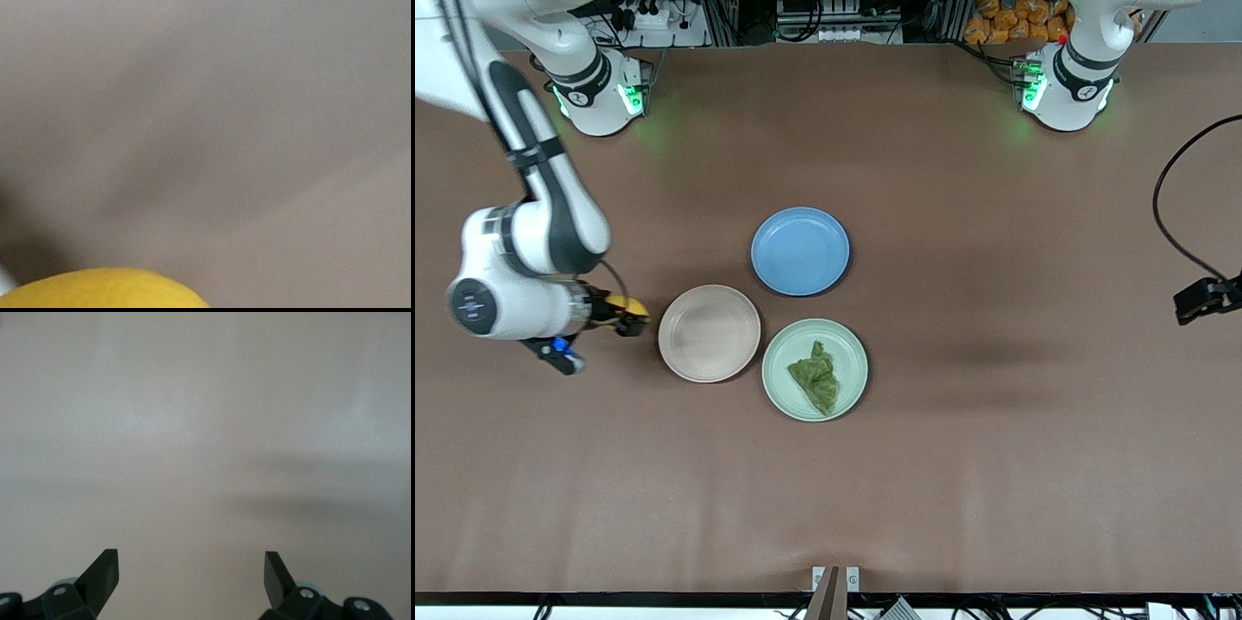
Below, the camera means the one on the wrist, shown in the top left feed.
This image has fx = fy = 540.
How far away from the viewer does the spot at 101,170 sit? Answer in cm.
Close to 21.7 centimetres.
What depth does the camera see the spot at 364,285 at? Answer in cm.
26.6 centimetres.
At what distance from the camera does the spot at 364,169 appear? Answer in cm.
That's 24.1 centimetres.
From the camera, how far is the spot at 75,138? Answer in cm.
About 21.0 centimetres from the camera.
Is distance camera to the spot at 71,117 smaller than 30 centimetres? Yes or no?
yes
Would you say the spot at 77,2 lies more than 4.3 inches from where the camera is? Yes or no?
yes
